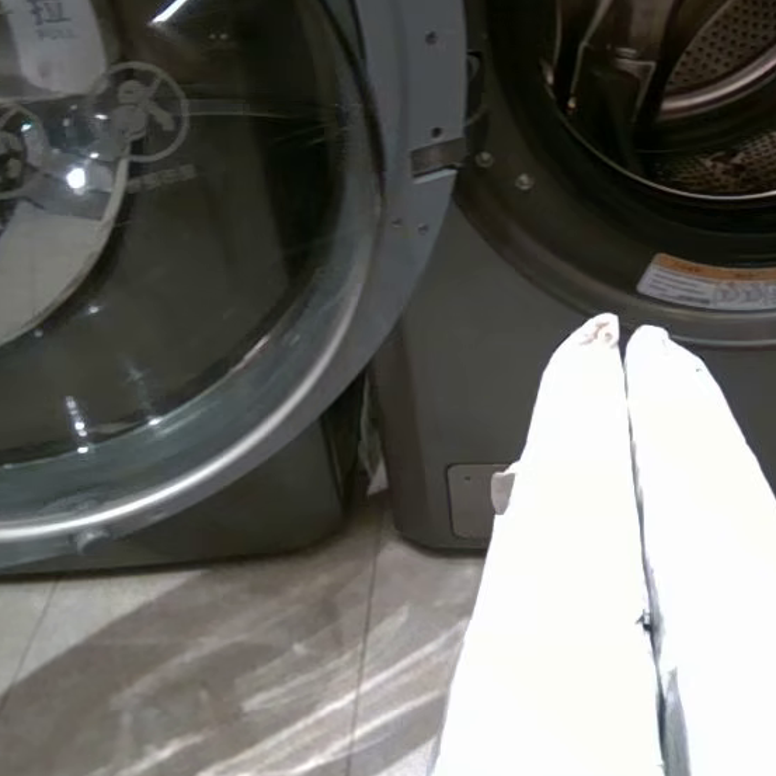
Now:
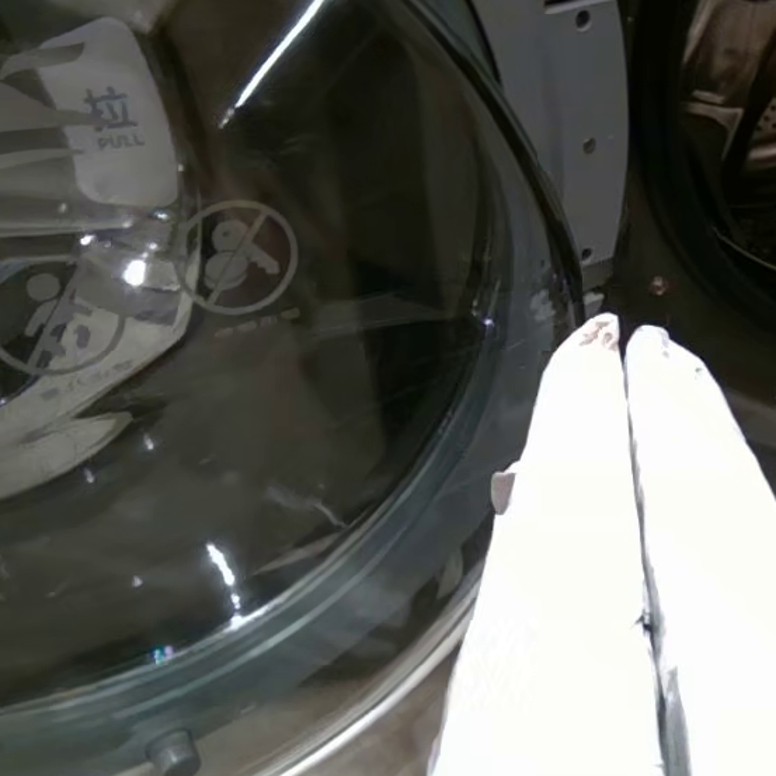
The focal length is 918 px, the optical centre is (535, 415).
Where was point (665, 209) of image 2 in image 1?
[525, 112]
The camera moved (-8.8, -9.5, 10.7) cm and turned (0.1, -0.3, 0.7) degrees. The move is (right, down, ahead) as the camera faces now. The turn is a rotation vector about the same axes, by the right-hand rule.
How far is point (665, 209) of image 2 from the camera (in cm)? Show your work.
In image 1: (525, 112)
Lens distortion: small
With the camera's turn undone = (525, 112) rotated by (-0.1, 0.3, -0.7) degrees = (526, 114)
Shift in x = 526 - 665 = -139 px
Pixels from centre = 526 - 535 = -9 px
Depth = (focal length × move right - pixels from centre × move ahead) / shift = (918 × (-8.8) - (-9) × 10.7) / (-139) = (-8078.4 - (-96.3)) / (-139) = -7982.1 / (-139) = 57.4 cm
